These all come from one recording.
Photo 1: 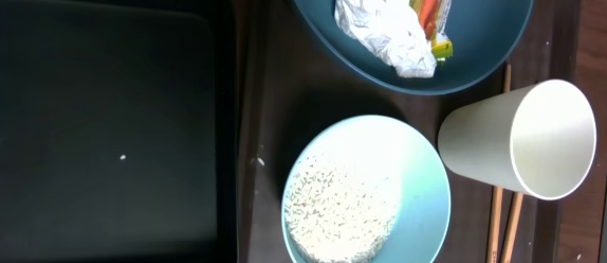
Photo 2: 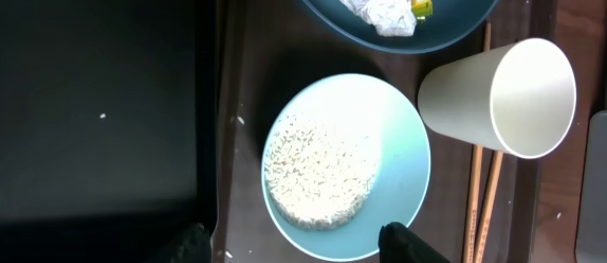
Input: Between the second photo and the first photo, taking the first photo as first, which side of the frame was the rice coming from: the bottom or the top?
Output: The bottom.
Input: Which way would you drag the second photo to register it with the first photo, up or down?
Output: Down.
